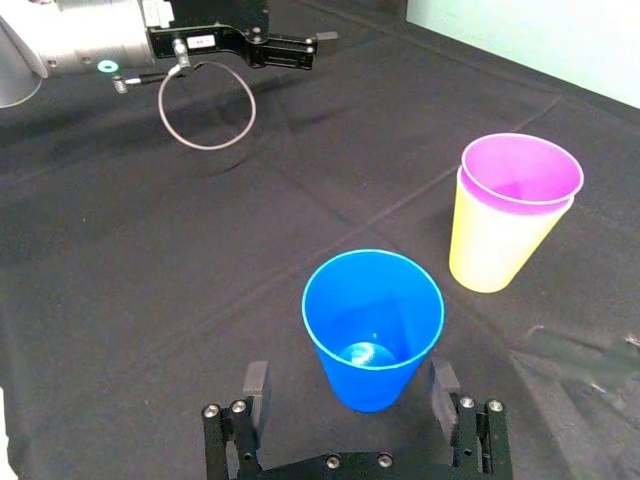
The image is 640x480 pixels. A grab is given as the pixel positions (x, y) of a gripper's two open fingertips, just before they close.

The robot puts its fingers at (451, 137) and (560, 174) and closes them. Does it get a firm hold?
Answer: No

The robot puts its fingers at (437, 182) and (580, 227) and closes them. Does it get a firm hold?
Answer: Yes

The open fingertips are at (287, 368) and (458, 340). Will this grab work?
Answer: Yes

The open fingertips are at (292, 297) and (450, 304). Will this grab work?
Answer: Yes

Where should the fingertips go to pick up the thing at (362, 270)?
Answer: [[286, 324], [456, 344]]

